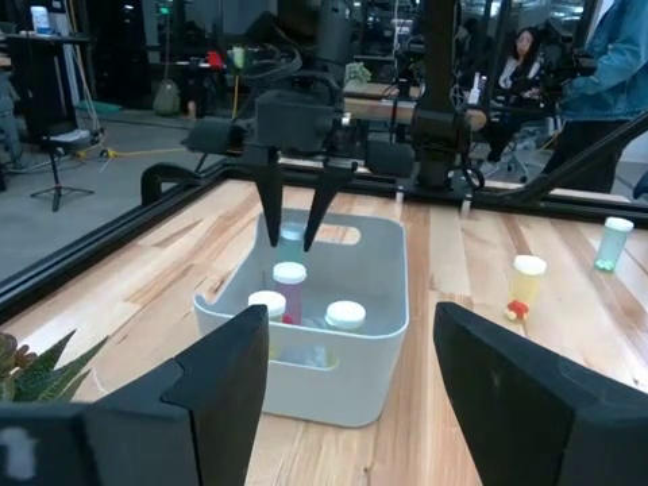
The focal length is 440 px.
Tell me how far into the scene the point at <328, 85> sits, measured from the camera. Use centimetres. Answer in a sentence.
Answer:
The camera sees the point at <328, 85> at a depth of 33.9 centimetres.
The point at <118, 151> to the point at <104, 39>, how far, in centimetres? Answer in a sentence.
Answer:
A string stretched from the point at <118, 151> to the point at <104, 39> would measure 136.7 centimetres.
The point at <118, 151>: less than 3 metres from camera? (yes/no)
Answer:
no
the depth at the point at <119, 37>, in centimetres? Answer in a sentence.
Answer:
The camera sees the point at <119, 37> at a depth of 474.9 centimetres.
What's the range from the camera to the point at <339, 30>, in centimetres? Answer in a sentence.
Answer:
The point at <339, 30> lies at roughly 33.6 centimetres from the camera.
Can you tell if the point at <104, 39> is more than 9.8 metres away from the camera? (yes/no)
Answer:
no
